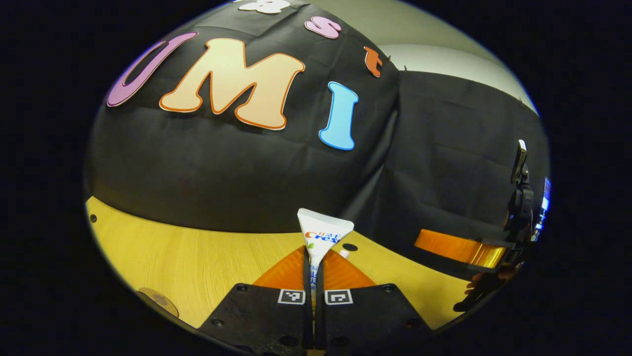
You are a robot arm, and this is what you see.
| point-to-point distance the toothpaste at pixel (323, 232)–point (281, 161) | 34.5 cm |
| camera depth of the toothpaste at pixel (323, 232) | 12.4 cm |
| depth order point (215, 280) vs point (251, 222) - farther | point (251, 222) |
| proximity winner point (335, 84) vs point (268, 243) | point (268, 243) |
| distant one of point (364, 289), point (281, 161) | point (281, 161) |
